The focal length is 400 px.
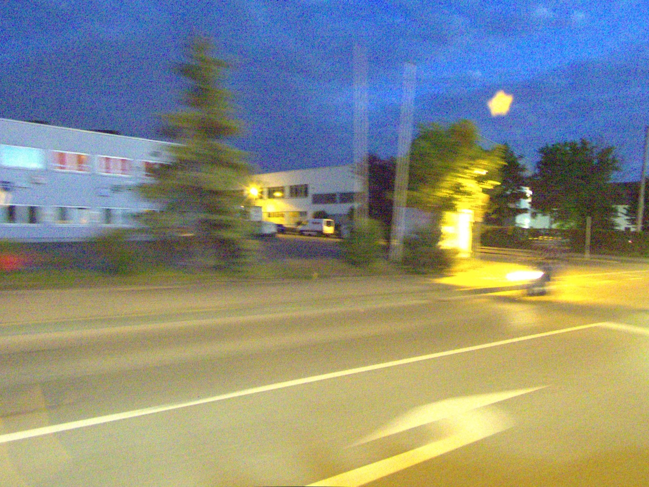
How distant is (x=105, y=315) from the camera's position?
6387mm

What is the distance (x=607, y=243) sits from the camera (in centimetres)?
3706

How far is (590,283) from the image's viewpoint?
15.6 metres

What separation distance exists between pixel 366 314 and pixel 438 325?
1.51 metres

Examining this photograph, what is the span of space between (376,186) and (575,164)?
29.3m

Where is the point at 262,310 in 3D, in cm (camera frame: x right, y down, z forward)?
(-122, 126, 778)

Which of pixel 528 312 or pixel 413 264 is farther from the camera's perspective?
pixel 413 264

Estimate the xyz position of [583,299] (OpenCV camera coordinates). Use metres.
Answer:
(6.94, 1.45, 11.12)

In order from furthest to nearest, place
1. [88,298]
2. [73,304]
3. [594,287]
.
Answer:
[594,287] → [88,298] → [73,304]

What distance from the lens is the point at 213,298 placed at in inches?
325

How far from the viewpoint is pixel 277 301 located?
8426 millimetres

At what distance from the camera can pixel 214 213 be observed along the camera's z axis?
10.4 meters

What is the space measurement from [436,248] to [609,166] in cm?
3615

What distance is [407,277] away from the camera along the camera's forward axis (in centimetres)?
1335

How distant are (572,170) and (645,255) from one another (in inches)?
386

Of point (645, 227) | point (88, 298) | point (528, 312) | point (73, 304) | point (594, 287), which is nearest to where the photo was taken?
point (73, 304)

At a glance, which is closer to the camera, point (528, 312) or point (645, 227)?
point (528, 312)

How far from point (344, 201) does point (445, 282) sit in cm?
4615

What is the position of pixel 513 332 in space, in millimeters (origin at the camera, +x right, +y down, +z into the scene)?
(3184, 1441, 6918)

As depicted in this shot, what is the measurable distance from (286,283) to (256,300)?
7.70 feet

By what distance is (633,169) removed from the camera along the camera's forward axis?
39675 mm

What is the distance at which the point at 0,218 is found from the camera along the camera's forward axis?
21.1 m

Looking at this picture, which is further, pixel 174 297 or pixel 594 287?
pixel 594 287
